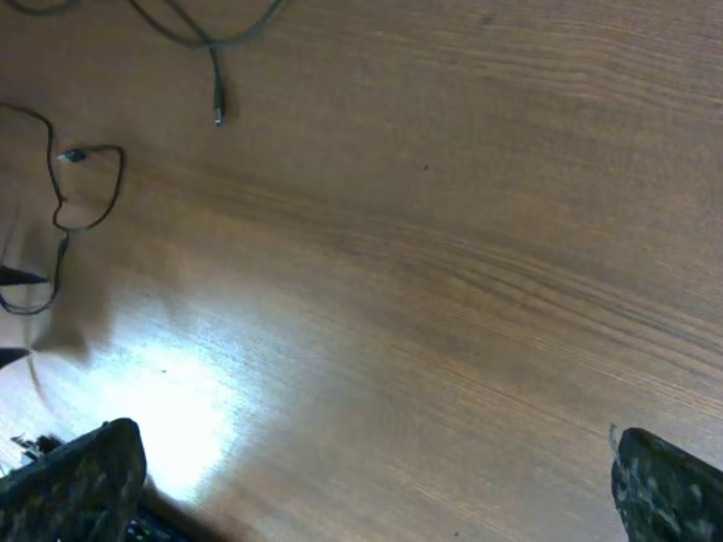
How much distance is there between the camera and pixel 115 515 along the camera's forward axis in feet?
0.283

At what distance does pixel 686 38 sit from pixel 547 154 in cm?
12.0

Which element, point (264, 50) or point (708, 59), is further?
point (264, 50)

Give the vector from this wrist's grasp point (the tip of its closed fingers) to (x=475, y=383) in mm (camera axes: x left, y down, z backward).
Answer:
(-87, 54, -290)

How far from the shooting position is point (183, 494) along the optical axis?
498mm

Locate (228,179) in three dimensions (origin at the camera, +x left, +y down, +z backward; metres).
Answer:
(0.130, -0.089, -0.486)

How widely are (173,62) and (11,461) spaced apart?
1.671 feet

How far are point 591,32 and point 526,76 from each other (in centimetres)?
5.4

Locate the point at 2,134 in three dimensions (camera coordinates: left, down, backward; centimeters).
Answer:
(44.8, -17.1, -62.5)

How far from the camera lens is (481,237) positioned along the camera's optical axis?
15.17 inches

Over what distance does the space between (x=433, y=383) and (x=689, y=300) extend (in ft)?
0.644

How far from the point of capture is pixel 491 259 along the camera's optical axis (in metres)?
0.382

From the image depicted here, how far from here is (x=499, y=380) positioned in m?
0.377

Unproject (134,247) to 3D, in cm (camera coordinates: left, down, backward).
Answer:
(24.2, -2.5, -53.2)

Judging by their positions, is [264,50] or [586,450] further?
[264,50]

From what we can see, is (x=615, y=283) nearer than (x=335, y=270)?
Yes

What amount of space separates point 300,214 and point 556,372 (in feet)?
0.840

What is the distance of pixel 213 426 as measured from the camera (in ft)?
1.593

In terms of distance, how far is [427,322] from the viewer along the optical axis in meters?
0.401

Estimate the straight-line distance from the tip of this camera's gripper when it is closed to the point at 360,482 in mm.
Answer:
359

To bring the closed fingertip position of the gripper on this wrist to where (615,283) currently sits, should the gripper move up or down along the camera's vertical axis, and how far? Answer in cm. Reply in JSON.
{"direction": "up", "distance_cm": 2.5}

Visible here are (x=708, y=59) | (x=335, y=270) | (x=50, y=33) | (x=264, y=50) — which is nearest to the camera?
(x=708, y=59)

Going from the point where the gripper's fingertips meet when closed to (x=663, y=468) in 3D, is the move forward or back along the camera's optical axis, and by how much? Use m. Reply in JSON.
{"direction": "back", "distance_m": 0.019}

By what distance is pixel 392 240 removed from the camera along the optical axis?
41.6 centimetres

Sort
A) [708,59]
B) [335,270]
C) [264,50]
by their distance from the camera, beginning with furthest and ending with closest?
1. [264,50]
2. [335,270]
3. [708,59]

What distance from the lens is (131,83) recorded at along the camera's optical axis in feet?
1.774

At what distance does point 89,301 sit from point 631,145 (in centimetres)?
55.7
